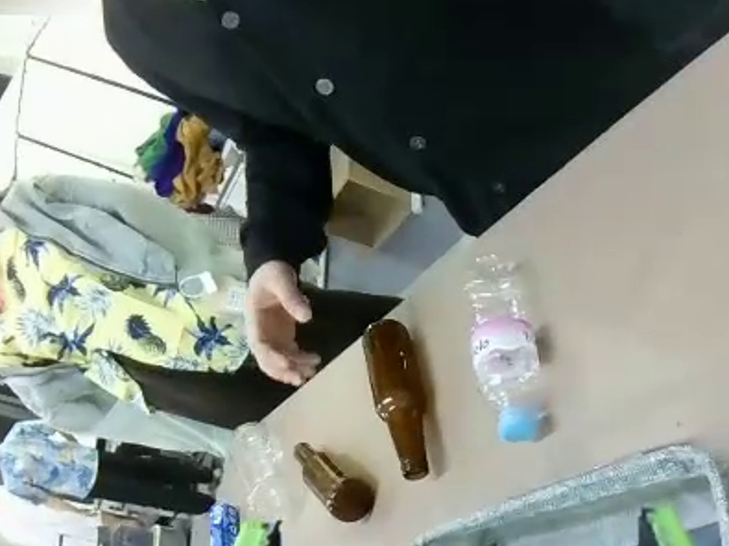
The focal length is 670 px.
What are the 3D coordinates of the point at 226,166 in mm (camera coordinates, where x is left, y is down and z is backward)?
(627, -482, -2935)

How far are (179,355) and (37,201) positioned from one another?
44.0cm

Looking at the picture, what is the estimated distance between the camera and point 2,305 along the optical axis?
123.8 centimetres

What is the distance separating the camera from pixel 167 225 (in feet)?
4.182

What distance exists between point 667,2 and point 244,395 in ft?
3.561

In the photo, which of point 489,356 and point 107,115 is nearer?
point 489,356

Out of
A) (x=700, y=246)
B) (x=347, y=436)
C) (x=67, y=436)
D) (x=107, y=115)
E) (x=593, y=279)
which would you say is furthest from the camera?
(x=107, y=115)

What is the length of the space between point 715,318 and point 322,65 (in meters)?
0.382

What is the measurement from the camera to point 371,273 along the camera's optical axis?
3.072m

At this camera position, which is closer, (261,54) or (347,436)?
(261,54)

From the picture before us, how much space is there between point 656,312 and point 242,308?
88.1 centimetres

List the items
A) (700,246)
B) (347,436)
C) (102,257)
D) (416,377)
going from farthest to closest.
(102,257) > (347,436) > (416,377) > (700,246)

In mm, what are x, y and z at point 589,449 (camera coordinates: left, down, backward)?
(-166, 130, -459)

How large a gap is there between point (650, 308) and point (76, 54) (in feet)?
17.968

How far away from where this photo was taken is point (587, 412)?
471mm

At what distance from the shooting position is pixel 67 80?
5006 mm

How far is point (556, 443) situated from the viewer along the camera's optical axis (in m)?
0.492

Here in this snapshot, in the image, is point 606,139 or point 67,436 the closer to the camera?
point 606,139

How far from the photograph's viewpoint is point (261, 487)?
107.3 cm

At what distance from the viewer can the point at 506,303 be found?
565 millimetres

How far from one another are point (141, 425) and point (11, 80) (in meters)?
4.921

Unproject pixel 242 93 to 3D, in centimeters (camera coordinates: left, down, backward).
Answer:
(12.0, -17.5, -62.4)

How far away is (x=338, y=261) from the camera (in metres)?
3.499
